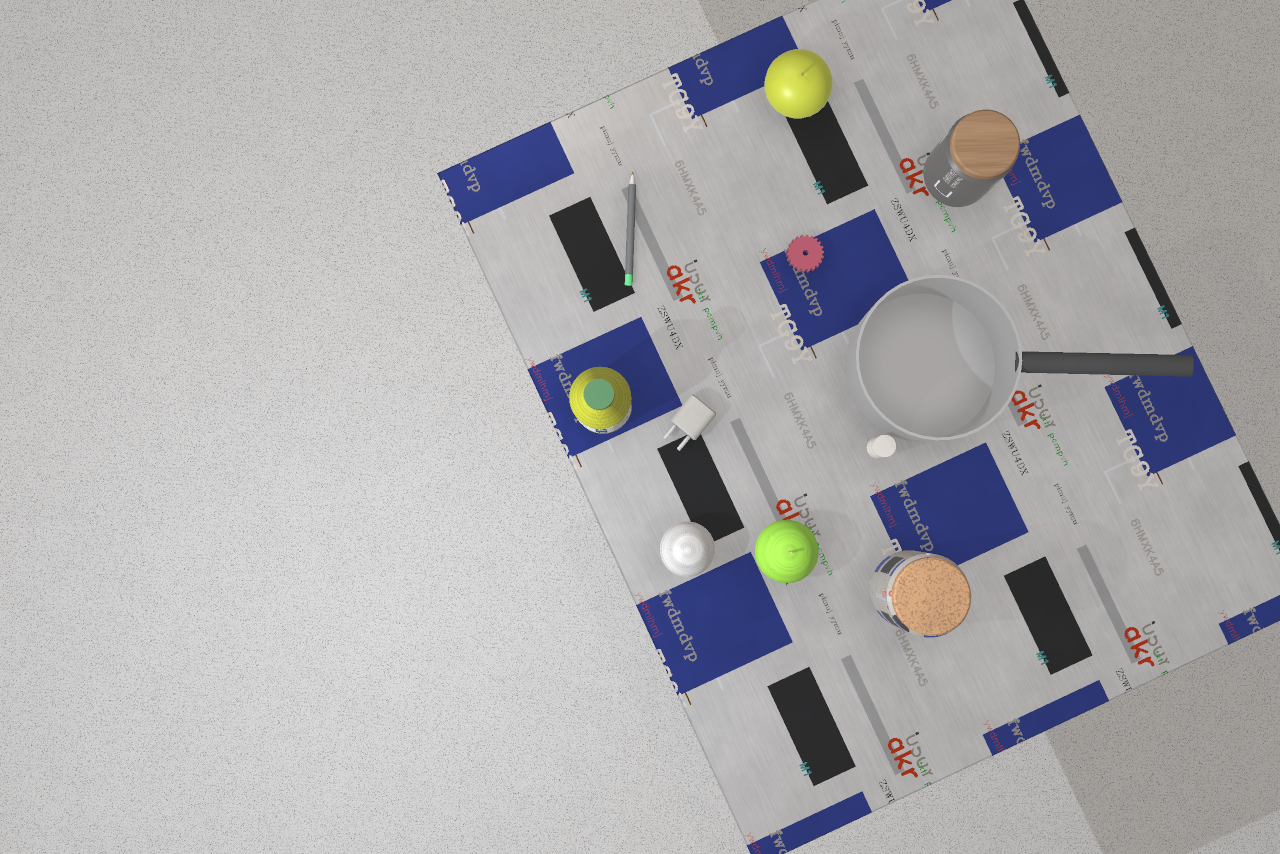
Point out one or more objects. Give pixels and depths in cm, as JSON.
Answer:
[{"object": "gear", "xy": [806, 247], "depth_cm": 155.2}, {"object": "pen", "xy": [630, 231], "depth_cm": 155.6}]

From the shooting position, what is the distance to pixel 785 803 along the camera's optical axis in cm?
153.1

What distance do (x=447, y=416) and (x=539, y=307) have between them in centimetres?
71.2

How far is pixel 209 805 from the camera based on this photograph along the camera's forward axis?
2.205 meters

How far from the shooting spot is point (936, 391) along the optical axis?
61.04 inches

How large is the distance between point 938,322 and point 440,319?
0.942 metres

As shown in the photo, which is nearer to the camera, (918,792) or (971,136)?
(971,136)

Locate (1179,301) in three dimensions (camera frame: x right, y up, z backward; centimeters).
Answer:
(84.6, 19.7, -224.3)

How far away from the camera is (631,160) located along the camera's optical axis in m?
1.570

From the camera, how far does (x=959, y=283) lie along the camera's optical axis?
1477mm

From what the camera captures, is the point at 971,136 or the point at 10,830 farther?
the point at 10,830

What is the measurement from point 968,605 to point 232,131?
144.1 centimetres

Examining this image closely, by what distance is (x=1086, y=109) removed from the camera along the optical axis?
2.260 meters

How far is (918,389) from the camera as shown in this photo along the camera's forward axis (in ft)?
5.088

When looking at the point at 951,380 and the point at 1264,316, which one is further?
the point at 1264,316

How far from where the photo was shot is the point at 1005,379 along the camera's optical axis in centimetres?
150.3

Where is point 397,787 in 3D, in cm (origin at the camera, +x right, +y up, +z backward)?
(-37.4, -55.6, -220.6)

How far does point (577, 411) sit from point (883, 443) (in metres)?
0.327
